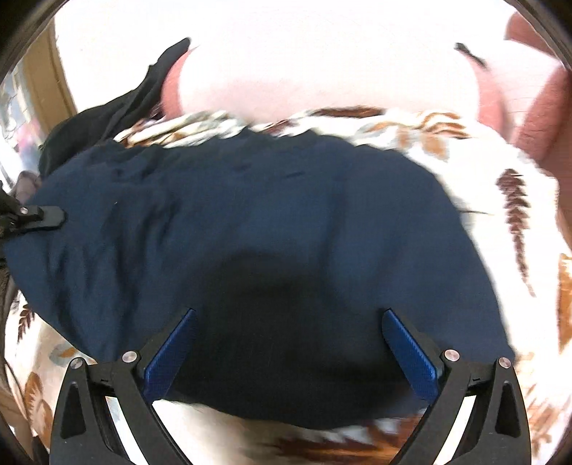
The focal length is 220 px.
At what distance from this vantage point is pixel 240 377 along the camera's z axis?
0.096 metres

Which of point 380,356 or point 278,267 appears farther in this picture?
point 278,267

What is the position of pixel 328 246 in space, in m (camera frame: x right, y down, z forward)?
(0.026, 0.008, 0.135)

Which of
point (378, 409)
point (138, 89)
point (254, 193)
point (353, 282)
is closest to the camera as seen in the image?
point (378, 409)

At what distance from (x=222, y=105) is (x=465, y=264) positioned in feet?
1.517

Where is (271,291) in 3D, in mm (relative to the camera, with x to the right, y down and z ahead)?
(-8, 33, 123)

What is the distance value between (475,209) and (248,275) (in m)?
0.229

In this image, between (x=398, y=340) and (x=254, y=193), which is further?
(x=254, y=193)

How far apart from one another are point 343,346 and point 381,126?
308 mm

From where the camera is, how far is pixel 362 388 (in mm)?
88

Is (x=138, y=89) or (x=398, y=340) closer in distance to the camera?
(x=398, y=340)

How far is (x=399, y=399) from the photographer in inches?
3.18

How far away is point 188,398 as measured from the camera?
0.090 meters

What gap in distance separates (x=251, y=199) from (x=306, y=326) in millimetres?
94

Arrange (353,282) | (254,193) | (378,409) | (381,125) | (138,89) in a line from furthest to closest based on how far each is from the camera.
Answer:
(138,89) > (381,125) > (254,193) > (353,282) > (378,409)

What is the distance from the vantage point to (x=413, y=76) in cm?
27.7

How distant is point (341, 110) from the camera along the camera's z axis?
1.069 ft

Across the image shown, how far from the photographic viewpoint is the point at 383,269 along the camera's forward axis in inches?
4.91

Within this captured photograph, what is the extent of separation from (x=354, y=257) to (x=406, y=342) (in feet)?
0.203

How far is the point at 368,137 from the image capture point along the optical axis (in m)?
0.274

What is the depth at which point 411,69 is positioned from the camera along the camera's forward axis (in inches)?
10.68

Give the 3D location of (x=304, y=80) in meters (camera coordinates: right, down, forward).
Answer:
(0.032, -0.276, 0.335)

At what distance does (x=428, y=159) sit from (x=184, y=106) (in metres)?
0.464
